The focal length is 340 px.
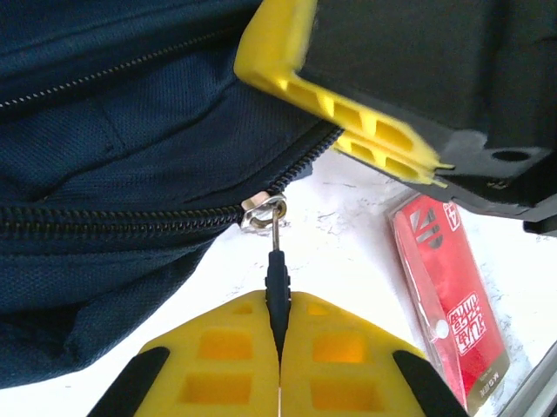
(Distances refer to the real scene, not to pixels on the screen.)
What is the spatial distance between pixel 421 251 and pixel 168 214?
18.7cm

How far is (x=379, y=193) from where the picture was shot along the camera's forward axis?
0.223 meters

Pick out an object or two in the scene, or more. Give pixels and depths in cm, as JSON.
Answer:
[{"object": "matte black housing", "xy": [452, 69], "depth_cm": 5.7}]

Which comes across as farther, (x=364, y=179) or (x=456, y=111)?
(x=364, y=179)

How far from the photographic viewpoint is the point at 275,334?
2.77 inches

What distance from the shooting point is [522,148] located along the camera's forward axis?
56 millimetres

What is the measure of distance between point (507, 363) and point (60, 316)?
1.037 feet

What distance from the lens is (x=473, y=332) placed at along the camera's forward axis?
24.7cm

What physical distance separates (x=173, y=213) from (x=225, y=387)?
0.048m

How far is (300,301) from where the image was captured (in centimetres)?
8.5

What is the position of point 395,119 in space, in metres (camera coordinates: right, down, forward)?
(0.022, -0.016, 0.063)

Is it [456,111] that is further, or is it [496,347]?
[496,347]

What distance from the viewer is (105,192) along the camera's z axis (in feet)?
0.390

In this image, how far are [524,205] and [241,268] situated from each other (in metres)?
0.124

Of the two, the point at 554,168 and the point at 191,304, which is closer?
the point at 554,168

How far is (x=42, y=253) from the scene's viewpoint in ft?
0.270

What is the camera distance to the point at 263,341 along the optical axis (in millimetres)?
66

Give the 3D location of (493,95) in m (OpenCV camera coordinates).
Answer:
(0.037, -0.019, 0.058)
